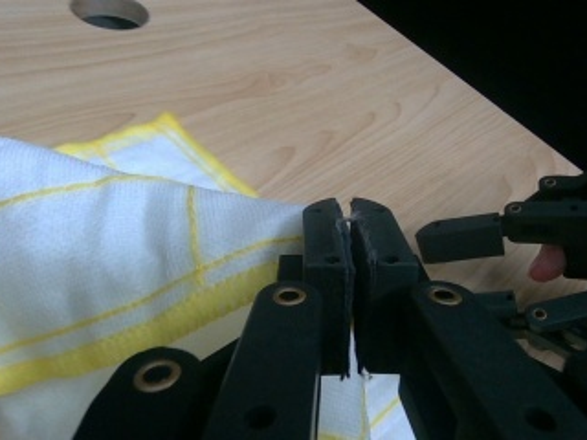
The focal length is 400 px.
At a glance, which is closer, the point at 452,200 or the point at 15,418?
the point at 15,418

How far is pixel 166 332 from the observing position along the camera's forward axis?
0.136 meters

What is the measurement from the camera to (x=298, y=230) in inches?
4.86

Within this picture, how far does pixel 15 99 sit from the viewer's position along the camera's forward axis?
20.9 cm

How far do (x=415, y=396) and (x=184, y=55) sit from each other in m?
0.265

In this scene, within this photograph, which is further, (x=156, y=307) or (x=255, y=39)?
(x=255, y=39)

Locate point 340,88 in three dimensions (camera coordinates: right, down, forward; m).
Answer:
(0.036, -0.099, 0.301)

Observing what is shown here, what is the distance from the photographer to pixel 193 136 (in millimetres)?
227

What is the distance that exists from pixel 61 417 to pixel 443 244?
167mm

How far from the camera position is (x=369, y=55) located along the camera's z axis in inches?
13.65

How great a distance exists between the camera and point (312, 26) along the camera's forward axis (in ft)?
1.150

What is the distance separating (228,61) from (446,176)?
0.566 feet

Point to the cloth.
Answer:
(101, 275)

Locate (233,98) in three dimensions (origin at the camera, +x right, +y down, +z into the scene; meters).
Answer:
(-0.038, -0.079, 0.258)

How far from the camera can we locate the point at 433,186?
0.851 feet

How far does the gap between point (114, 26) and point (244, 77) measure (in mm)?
102

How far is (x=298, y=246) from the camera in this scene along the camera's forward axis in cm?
12.3

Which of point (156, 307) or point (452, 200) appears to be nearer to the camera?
point (156, 307)
